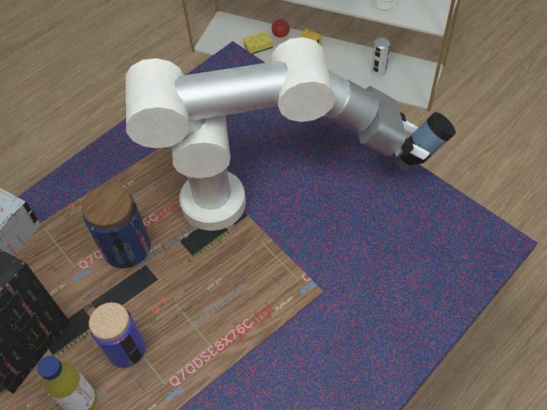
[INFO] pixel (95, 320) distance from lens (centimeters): 97.6
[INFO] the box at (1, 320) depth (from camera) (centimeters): 94.3
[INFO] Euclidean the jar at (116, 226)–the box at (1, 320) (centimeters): 21.7
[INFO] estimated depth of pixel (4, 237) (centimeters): 114.6
